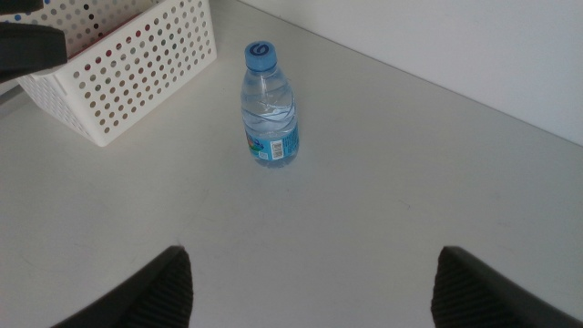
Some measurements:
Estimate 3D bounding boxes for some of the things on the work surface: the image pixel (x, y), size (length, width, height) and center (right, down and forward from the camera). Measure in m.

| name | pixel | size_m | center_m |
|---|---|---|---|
| clear plastic water bottle | [267, 97] | [0.053, 0.040, 0.171] | [-0.024, -0.051, 0.472] |

